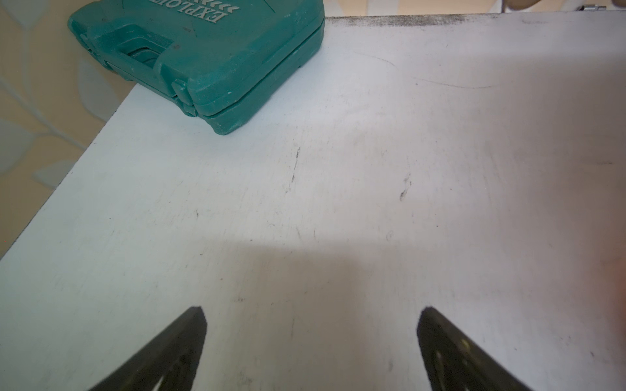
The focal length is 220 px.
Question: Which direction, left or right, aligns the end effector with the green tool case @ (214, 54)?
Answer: left

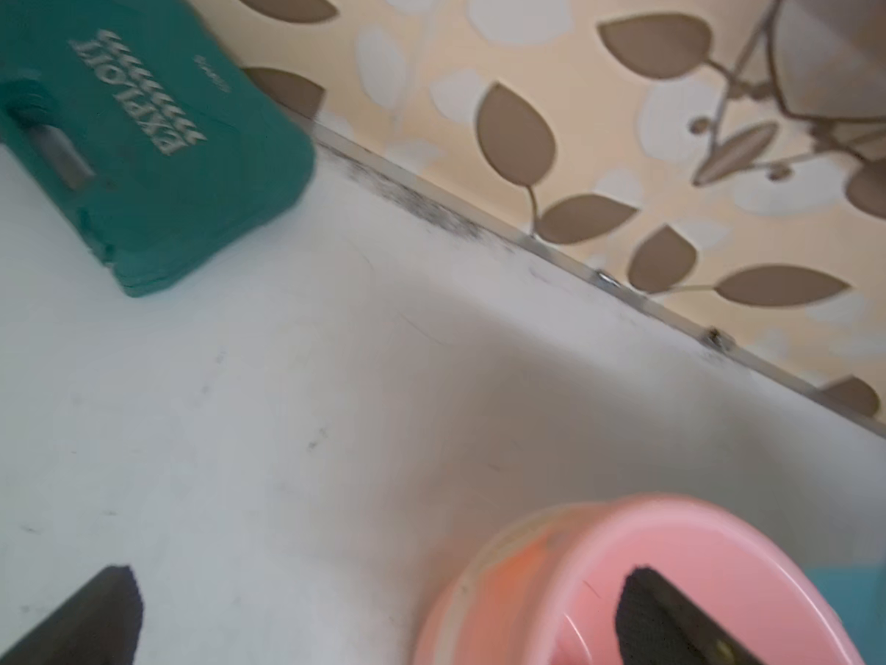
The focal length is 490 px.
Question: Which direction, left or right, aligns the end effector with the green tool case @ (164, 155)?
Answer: left

